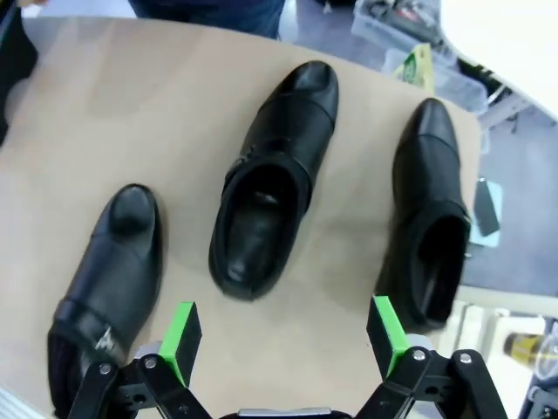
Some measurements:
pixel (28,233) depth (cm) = 33.2
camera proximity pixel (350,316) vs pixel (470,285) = pixel (350,316)
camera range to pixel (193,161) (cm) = 35.1
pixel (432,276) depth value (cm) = 31.3
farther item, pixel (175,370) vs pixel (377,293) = pixel (377,293)
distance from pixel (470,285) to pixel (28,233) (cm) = 156.0
